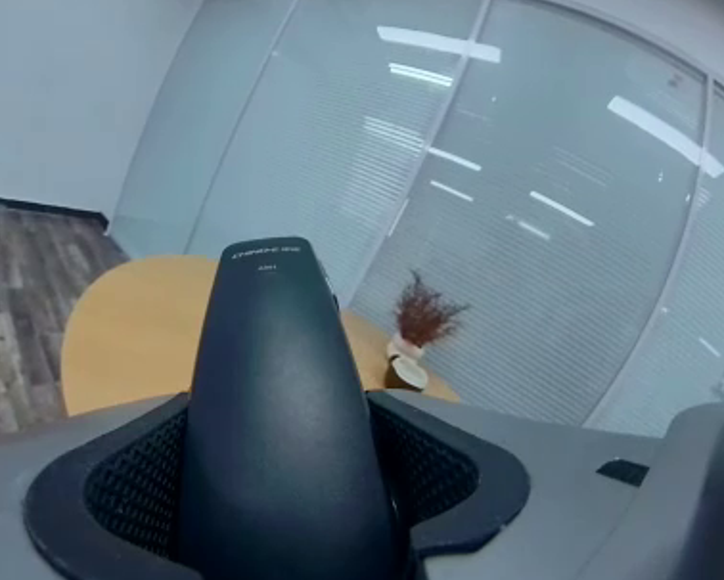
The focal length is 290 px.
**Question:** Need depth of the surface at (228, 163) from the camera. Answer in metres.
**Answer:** The surface at (228, 163) sits about 1.372 m away.

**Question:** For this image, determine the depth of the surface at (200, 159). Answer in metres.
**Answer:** It's about 1.431 m away.

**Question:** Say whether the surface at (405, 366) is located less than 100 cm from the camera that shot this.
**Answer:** yep

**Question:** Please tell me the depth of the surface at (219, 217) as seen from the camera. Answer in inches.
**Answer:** Maybe 55.8 in.

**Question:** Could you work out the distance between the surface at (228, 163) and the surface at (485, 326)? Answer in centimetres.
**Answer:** I'd say 146.7 cm.

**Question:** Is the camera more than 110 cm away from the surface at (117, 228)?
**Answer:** yep

